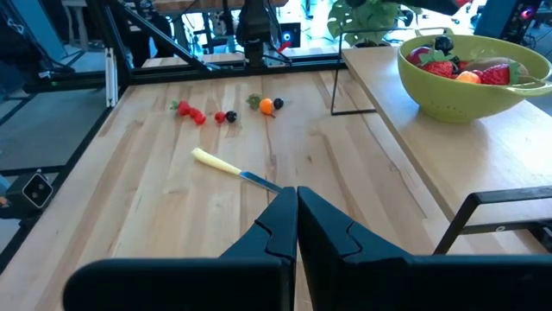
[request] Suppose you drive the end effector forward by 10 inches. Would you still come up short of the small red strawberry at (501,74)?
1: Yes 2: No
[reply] 2
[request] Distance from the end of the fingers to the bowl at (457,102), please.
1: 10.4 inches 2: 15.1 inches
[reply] 1
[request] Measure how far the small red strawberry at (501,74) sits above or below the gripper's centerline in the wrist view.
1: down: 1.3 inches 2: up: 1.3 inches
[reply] 2
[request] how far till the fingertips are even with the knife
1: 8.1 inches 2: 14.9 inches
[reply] 2
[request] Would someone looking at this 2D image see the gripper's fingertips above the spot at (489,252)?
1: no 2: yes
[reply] 2
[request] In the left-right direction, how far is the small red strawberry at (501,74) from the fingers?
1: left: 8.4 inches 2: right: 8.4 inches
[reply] 2
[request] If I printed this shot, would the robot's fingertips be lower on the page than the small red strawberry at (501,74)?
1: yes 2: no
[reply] 1
